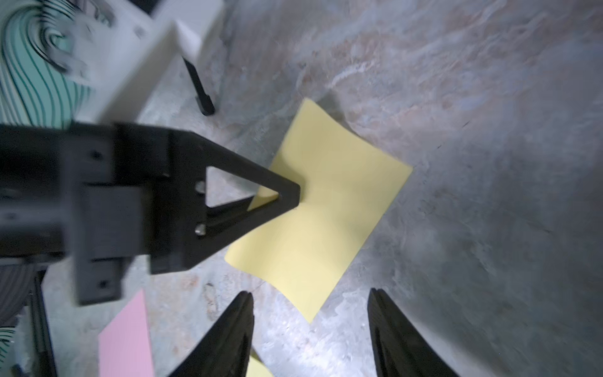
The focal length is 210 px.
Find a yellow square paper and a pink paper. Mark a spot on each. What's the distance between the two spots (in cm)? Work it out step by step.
Yellow square paper: at (300, 252), depth ≈ 15.4 cm
Pink paper: at (124, 342), depth ≈ 25.0 cm
Gap across the image ≈ 24.7 cm
Depth gap = 25.0 - 15.4 = 9.6 cm
Distance = √(gap across the image² + depth gap²) = √(24.7² + 9.6²) = 26.5 cm
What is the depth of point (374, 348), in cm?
8.9
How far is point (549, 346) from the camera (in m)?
0.09
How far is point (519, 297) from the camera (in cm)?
9.6
